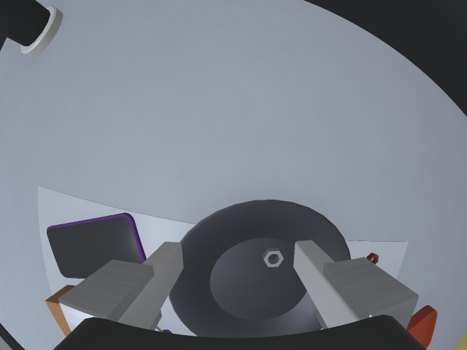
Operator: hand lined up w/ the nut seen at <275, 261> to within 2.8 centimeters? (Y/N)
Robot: N
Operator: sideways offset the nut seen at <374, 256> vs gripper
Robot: 14.8 centimeters right
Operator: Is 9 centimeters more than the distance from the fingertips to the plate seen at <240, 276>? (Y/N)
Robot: Y
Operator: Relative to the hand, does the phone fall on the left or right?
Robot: left
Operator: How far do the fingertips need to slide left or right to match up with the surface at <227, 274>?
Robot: 1.0 centimeters left
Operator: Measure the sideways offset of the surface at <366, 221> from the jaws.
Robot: 13.3 centimeters right
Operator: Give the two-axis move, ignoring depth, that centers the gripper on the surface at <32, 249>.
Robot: 30.7 centimeters left and 5.7 centimeters down
